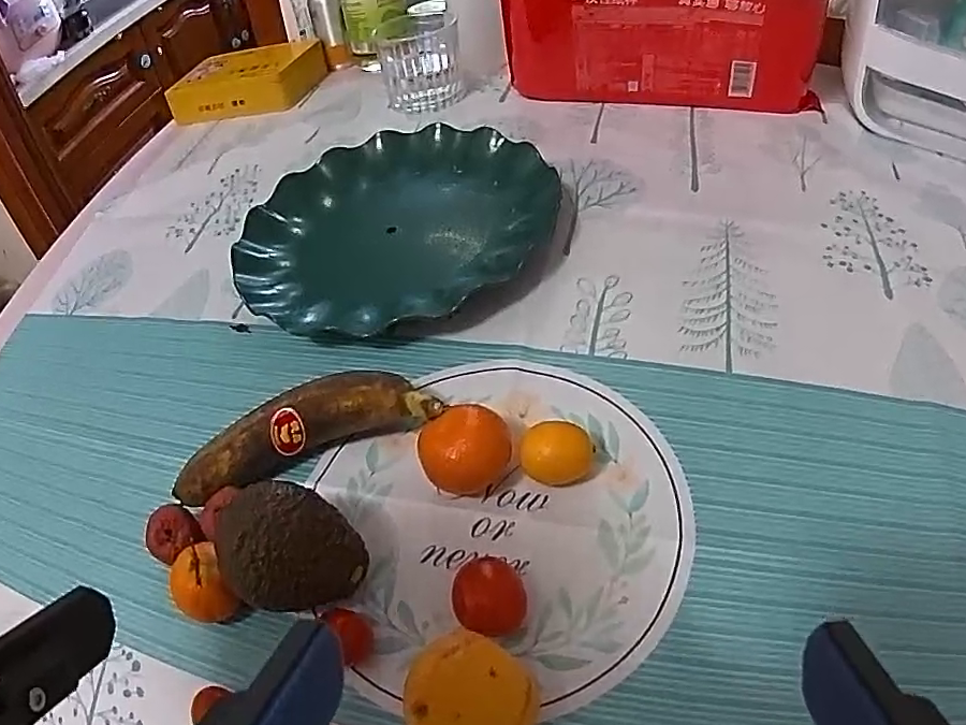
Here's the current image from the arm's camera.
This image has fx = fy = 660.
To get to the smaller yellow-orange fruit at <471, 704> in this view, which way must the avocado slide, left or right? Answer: right
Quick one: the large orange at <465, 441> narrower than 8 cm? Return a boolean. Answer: True
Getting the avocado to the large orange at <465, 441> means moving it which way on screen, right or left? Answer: right
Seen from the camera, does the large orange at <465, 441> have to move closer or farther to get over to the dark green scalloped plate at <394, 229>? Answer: farther
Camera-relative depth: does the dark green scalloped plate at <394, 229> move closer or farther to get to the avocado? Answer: closer
